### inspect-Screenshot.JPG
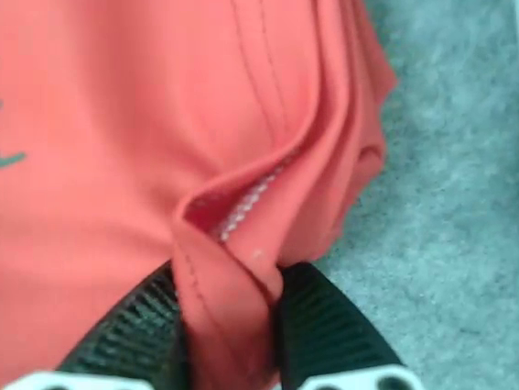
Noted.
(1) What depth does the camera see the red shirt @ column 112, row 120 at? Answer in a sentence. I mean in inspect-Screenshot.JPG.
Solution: In camera coordinates, the red shirt @ column 112, row 120 has a depth of 97 millimeters.
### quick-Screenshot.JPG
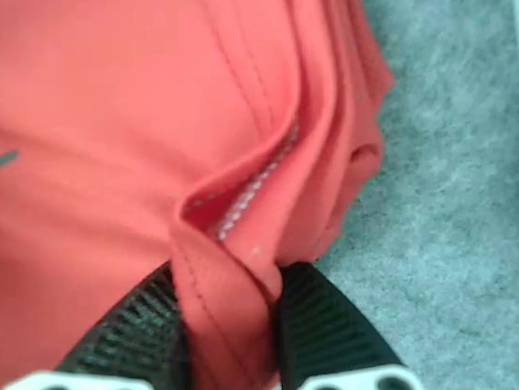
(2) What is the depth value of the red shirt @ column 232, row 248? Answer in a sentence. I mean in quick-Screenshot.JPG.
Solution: Looking through the camera, the red shirt @ column 232, row 248 is about 98 millimeters away.
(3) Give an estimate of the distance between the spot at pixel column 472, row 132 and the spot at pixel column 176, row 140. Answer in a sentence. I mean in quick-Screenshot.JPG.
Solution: The vector from the spot at pixel column 472, row 132 to the spot at pixel column 176, row 140 has a length of 69 millimeters.
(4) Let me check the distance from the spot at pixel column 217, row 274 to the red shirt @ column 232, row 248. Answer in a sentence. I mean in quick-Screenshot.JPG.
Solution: The segment joining the spot at pixel column 217, row 274 and the red shirt @ column 232, row 248 has a length of 7 millimeters.
